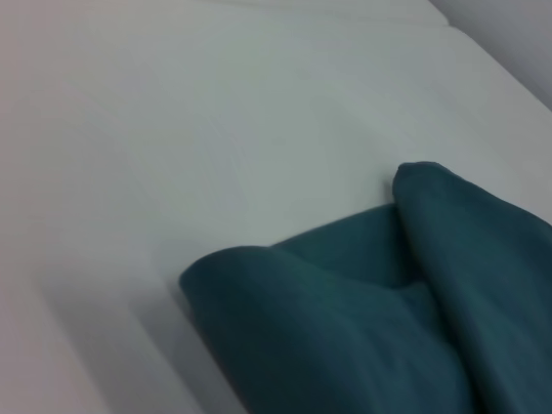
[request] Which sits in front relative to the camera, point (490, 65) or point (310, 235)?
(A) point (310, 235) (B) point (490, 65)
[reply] (A) point (310, 235)
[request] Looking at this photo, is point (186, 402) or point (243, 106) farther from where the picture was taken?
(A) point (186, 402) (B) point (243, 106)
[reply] (B) point (243, 106)
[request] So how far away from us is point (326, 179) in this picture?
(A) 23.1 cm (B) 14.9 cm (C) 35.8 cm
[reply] (C) 35.8 cm
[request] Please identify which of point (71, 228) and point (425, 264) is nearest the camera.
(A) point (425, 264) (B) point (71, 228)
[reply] (B) point (71, 228)
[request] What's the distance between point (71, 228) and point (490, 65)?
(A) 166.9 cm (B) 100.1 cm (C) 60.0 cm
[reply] (C) 60.0 cm
